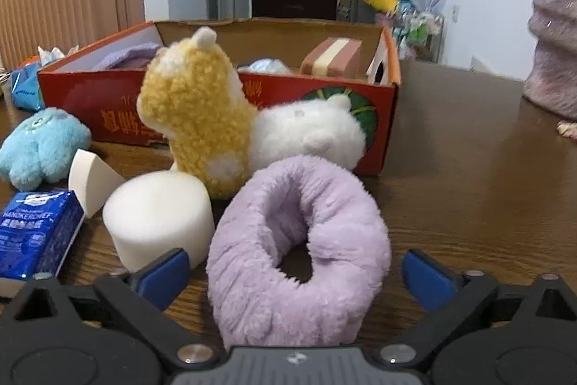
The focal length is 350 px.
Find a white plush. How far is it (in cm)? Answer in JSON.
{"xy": [319, 127], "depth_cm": 18.8}
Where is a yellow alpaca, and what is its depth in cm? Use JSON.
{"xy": [193, 101], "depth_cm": 16.8}
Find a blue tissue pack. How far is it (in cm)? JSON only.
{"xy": [35, 230], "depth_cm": 15.0}
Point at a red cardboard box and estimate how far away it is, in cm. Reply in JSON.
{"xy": [102, 98], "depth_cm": 25.4}
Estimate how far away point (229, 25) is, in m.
0.42
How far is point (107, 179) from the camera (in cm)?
20.9
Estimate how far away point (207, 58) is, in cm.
16.8
